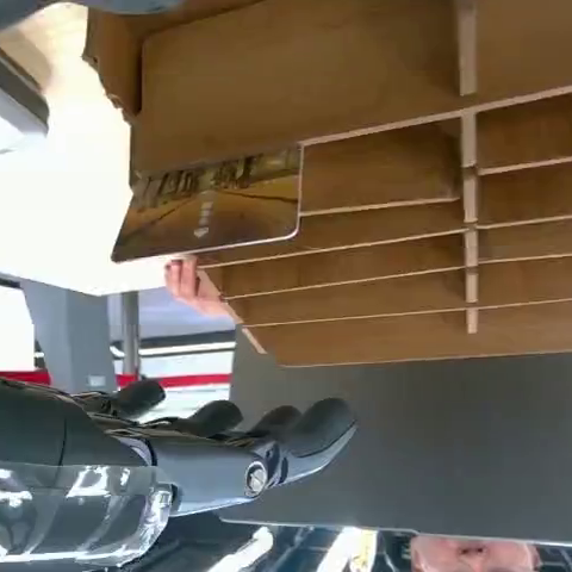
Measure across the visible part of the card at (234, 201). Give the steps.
Real size ≈ 5.2 cm
Edges: (125, 220), (299, 191)
Size in the image = √((299 - 125)² + (220 - 191)²) = 176 px
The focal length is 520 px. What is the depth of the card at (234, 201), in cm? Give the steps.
Distance = focal length × real size / size in the image = 520 × 5.2 / 176 = 15.4 cm
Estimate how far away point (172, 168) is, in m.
0.160
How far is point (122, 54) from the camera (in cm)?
16.5
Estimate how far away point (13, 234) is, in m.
0.474
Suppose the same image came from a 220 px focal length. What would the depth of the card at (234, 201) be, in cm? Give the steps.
Distance = focal length × real size / size in the image = 220 × 5.2 / 176 = 6.5 cm
